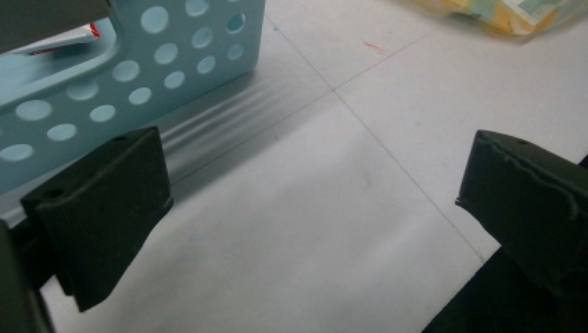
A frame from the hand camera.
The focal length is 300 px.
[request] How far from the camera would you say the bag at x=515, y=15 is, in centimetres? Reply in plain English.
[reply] Measured from the camera, the bag at x=515, y=15 is 19 cm away.
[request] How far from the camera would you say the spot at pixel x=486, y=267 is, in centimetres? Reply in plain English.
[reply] Measured from the camera, the spot at pixel x=486, y=267 is 13 cm away.
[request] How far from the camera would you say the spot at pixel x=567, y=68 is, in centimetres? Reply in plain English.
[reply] Measured from the camera, the spot at pixel x=567, y=68 is 19 cm away.
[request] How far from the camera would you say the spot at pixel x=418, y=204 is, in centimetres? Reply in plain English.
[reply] Measured from the camera, the spot at pixel x=418, y=204 is 14 cm away.
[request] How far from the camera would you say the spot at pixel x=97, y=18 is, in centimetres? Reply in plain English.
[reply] Measured from the camera, the spot at pixel x=97, y=18 is 7 cm away.
